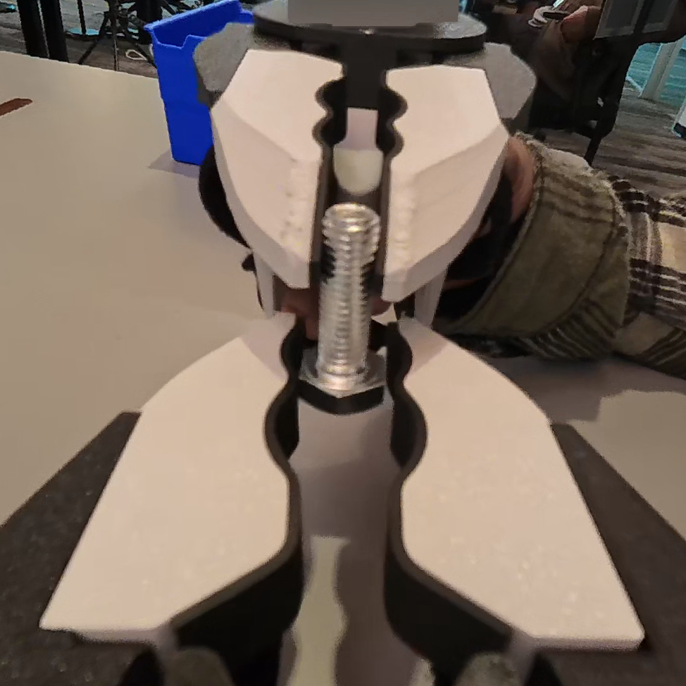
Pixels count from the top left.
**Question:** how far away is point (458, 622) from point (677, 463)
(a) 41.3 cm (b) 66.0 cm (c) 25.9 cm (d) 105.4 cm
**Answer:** (c)

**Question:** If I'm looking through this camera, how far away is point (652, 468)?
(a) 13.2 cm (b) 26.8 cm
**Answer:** (b)

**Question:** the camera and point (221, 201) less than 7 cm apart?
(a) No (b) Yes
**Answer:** (a)

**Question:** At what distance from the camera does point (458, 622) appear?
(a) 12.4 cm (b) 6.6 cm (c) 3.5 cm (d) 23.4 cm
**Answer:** (b)

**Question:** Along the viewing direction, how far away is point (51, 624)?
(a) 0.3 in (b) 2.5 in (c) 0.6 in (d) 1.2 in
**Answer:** (b)

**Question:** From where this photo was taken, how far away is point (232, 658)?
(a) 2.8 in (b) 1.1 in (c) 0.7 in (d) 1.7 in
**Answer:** (a)

